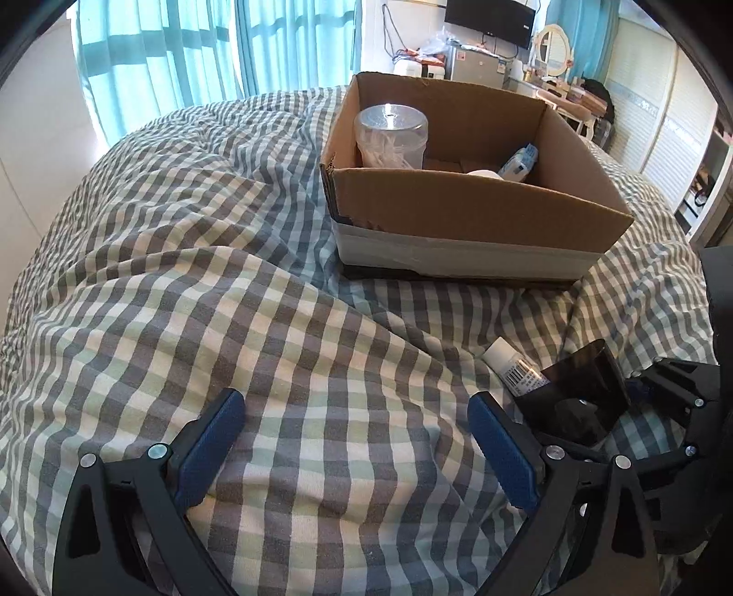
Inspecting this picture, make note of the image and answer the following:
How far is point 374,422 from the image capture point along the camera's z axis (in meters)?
0.116

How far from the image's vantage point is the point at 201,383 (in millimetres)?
94

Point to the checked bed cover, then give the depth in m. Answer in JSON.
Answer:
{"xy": [183, 275], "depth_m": 0.126}

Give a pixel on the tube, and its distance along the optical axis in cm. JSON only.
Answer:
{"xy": [516, 368], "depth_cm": 15.8}

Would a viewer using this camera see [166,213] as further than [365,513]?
Yes

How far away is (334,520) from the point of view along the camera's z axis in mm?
86

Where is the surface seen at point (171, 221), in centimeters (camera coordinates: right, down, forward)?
(-11.4, -5.7, 14.1)

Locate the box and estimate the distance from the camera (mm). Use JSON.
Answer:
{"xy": [458, 210], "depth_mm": 143}

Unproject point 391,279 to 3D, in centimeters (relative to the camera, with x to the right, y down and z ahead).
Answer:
(2.8, -2.6, 21.1)

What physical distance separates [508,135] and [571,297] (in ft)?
0.651

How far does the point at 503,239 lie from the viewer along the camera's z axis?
158 mm

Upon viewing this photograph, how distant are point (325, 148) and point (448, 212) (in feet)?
0.254

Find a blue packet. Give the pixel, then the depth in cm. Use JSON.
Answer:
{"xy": [518, 160], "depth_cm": 21.2}

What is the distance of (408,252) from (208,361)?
0.451 ft

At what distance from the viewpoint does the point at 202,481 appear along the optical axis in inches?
2.54

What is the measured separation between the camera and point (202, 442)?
0.070 meters

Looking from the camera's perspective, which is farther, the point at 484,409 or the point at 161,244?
the point at 161,244

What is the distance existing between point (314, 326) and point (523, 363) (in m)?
0.133

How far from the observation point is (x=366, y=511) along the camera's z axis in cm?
9.2

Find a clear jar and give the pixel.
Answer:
[392, 138]

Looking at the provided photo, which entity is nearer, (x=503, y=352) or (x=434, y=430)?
(x=434, y=430)

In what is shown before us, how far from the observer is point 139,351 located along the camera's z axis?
3.51 inches
